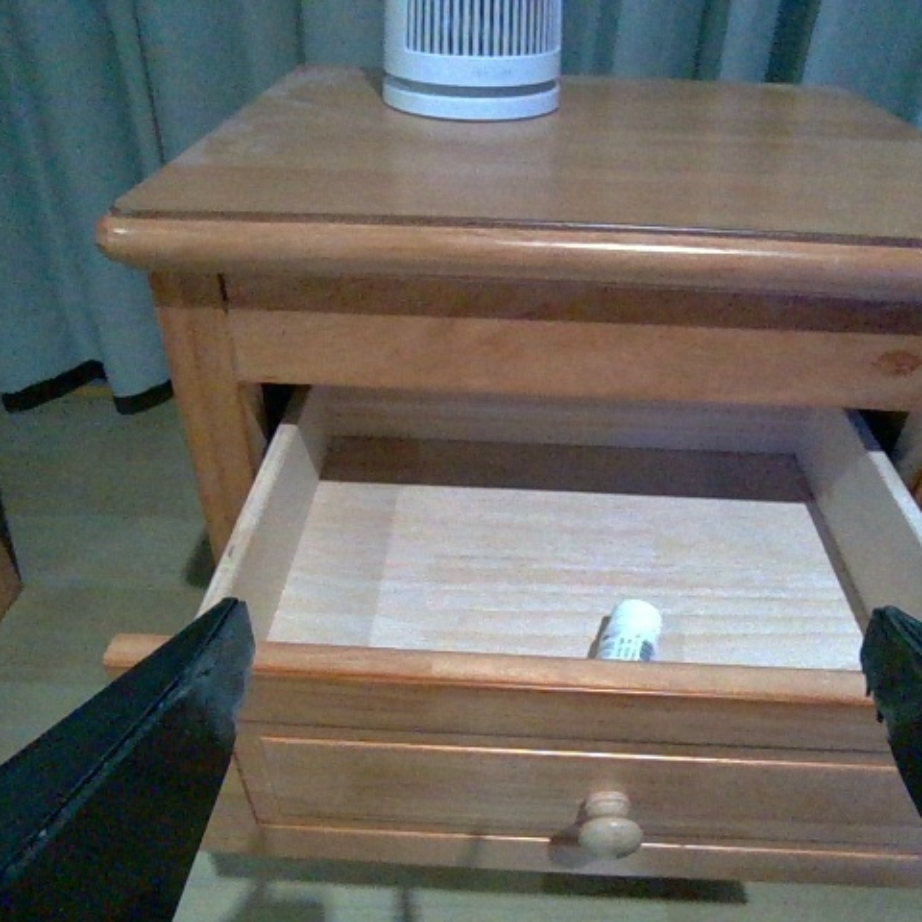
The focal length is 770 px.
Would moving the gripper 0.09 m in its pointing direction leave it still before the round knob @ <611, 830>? Yes.
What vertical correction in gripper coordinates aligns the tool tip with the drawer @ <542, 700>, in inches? In gripper coordinates, the vertical correction needed to align with the drawer @ <542, 700> is 5.4 in down.
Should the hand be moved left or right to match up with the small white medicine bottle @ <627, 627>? Right, that's it.
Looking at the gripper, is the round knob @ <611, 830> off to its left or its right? Easy: right.
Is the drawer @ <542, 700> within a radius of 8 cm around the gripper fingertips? No.
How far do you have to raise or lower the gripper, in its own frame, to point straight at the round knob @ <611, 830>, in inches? For the arm to point straight at the round knob @ <611, 830>, its up/down shift in the gripper's frame is 8.0 in down.
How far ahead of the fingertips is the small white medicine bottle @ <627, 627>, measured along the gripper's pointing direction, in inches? 8.8 in or so.
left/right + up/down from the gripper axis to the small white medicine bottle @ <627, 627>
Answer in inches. The gripper should go 2.5 in to the right and 7.7 in down.
